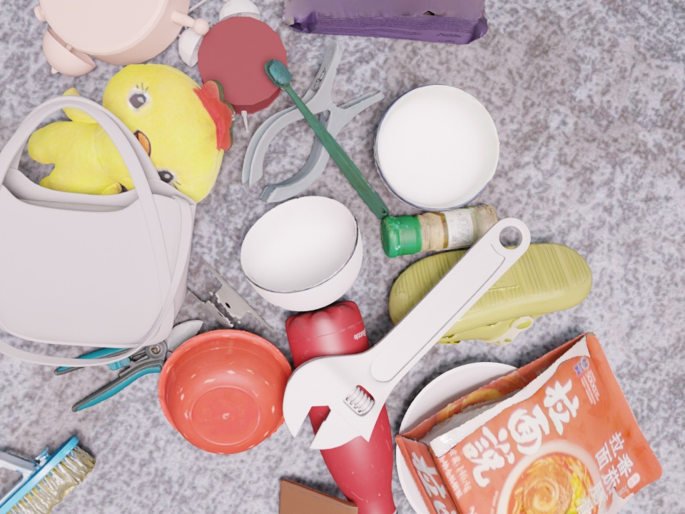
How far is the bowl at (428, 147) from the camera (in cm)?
63.3
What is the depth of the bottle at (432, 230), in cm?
64.4
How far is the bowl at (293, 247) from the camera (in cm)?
61.1
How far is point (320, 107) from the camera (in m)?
0.62
